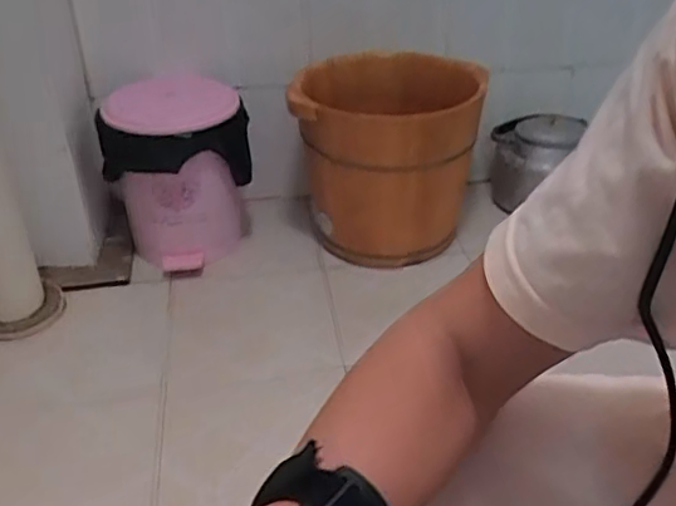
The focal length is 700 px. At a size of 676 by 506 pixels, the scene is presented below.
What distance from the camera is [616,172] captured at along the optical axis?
0.296 metres

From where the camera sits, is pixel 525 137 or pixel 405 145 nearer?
pixel 405 145

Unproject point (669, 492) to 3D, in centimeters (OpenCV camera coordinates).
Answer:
(19.9, 14.4, 42.3)

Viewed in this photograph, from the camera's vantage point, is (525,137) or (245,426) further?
(525,137)

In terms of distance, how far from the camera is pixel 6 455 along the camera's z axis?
0.988m

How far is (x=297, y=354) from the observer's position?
1267 millimetres

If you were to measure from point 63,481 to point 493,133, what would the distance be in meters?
1.171

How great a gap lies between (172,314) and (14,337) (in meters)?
0.283

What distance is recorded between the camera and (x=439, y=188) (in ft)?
4.507

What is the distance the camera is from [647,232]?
0.963 feet

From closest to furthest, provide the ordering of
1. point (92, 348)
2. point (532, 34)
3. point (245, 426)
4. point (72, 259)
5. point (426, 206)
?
point (245, 426), point (92, 348), point (426, 206), point (532, 34), point (72, 259)

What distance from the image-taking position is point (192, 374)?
1.161 m

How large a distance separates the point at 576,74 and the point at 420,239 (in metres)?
0.655

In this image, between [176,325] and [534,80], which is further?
[534,80]

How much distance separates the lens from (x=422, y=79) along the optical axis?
1.491 meters

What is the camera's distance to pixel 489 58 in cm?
157.4

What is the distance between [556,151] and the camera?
1.510 m

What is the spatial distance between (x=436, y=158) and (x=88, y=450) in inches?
30.74

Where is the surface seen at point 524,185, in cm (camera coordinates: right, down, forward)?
(40.5, -14.7, 152.3)

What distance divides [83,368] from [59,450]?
0.491ft

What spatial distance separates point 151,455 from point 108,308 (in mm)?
363

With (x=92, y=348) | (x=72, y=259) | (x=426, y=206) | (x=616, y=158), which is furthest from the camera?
(x=72, y=259)

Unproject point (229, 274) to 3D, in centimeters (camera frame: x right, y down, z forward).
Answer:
(-21.5, 4.2, 138.1)
